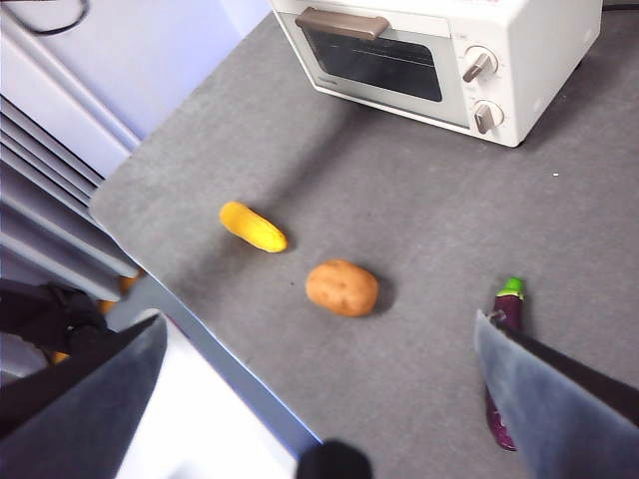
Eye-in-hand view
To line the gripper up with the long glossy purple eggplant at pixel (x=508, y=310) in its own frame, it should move 0.181 meters right and 0.158 meters down.
